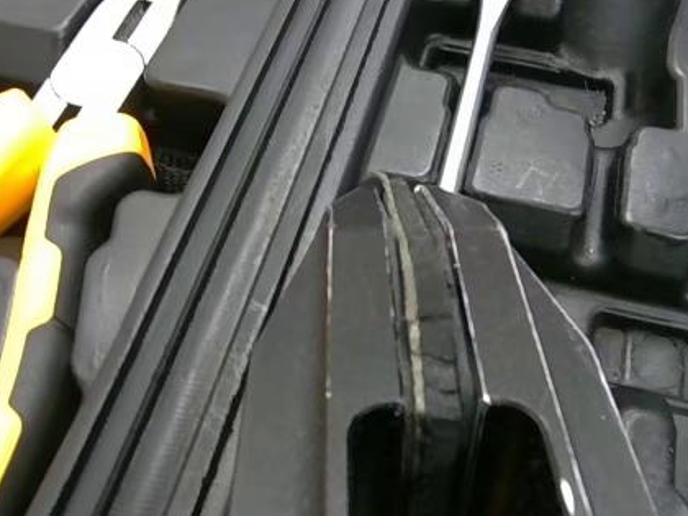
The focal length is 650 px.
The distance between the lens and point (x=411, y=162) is 11.8 centimeters.
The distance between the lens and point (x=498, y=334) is 6.2 centimeters.
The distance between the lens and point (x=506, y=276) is 6.8 centimeters.
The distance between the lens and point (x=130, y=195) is 11.4 centimeters.
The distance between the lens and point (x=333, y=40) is 12.7 centimeters.
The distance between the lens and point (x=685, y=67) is 12.6 centimeters.
